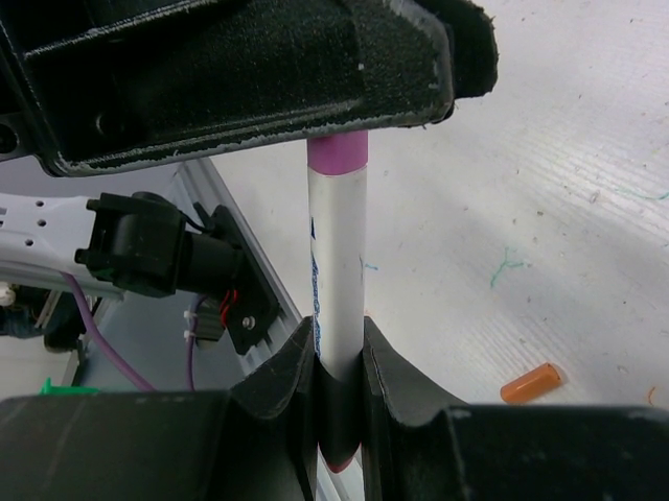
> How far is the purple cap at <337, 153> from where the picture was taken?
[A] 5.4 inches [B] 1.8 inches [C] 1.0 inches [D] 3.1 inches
D
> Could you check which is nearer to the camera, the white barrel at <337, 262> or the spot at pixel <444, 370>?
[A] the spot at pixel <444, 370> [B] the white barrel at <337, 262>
B
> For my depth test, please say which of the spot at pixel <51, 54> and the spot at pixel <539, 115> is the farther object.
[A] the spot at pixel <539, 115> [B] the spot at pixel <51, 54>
A
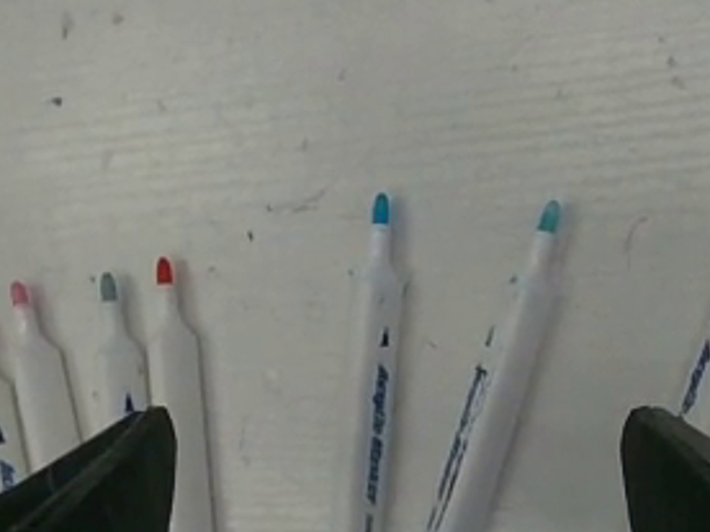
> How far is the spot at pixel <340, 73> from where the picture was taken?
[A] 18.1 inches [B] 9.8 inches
B
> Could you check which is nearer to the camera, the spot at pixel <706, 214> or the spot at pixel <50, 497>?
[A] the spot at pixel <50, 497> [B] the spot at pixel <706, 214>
A
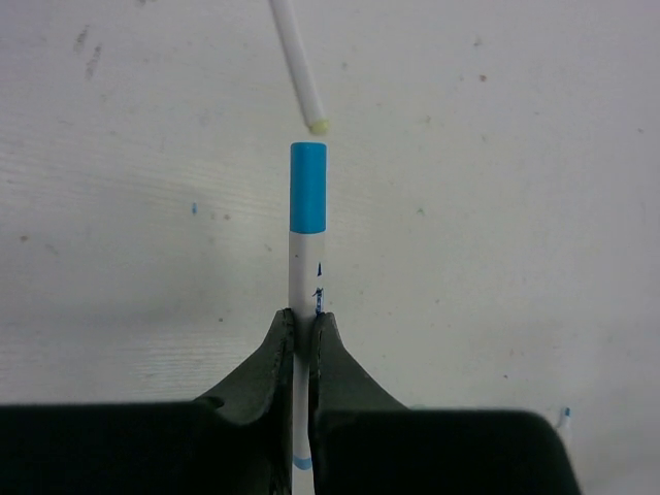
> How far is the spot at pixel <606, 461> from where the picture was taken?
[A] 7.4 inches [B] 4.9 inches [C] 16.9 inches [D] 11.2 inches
C
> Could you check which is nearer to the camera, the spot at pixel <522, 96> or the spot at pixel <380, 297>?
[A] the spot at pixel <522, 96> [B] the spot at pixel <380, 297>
B
